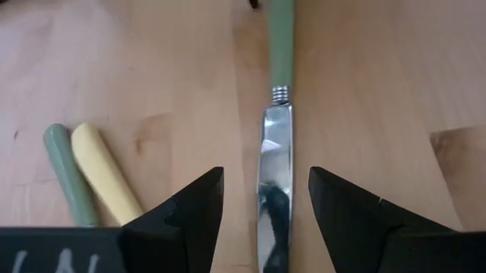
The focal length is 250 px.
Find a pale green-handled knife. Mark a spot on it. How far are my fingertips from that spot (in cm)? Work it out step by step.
Where the fingertips would meet: at (267, 182), depth ~ 11.0 cm
Pale green-handled knife: at (276, 167), depth ~ 12.0 cm
Forward = object depth - fingertip depth = 12.0 - 11.0 = 1.0 cm
Right of the fingertips ~ 0.5 cm
Down from the fingertips ~ -0.5 cm
Total distance = sqrt(forward**2 + right**2 + down**2) = sqrt(1.0**2 + 0.5**2 + (-0.5)**2) = 1.2 cm
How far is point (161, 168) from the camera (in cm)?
14.4
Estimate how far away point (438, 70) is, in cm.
11.4
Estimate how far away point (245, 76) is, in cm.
14.7
